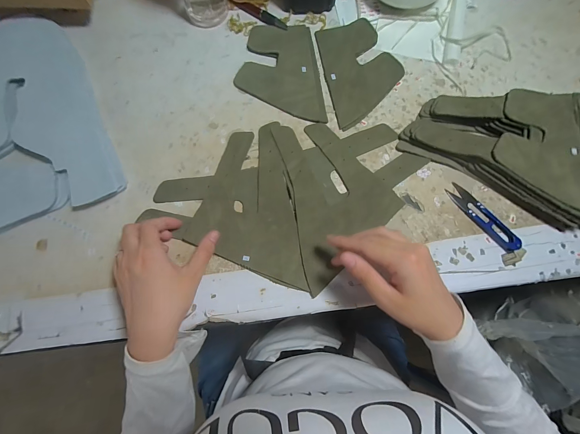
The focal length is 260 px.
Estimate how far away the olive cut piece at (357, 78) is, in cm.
36.7
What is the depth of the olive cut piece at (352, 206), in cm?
33.1
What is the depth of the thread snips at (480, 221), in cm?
32.3
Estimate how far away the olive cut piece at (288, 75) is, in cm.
36.4
